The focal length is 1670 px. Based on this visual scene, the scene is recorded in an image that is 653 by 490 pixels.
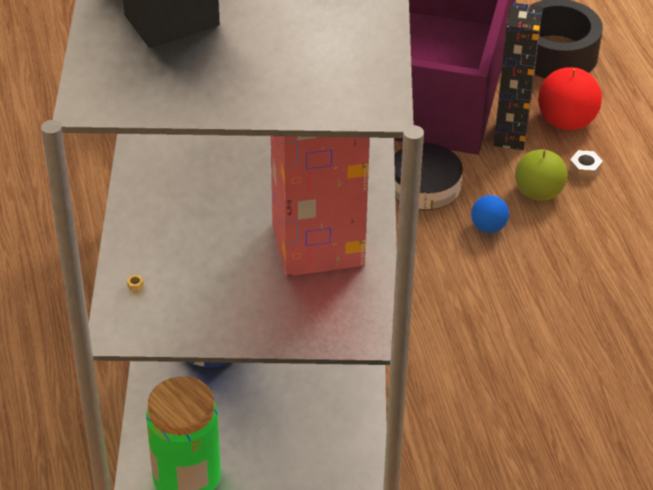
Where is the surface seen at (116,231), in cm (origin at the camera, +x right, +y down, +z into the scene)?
(-19.2, -1.2, 152.3)

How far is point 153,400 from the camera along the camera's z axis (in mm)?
1562

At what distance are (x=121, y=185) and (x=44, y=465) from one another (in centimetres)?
30.5

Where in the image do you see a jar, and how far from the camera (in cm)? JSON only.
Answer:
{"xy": [184, 435], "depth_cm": 155.3}

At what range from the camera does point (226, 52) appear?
1298 millimetres

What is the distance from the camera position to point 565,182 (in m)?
1.919

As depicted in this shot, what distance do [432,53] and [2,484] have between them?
816 mm

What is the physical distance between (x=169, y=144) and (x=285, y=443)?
324 millimetres

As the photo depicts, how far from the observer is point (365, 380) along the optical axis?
1.737m

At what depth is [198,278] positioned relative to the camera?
1483mm

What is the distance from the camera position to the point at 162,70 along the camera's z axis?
4.204ft

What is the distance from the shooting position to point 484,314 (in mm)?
1814

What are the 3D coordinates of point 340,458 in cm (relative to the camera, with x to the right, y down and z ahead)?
(1.4, 21.3, 166.6)

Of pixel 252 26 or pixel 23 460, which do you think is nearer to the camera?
pixel 252 26

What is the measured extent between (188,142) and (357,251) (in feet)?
0.759

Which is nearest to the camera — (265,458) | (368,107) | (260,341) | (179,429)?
(368,107)

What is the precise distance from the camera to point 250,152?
160.1cm

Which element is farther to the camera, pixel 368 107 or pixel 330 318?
pixel 330 318
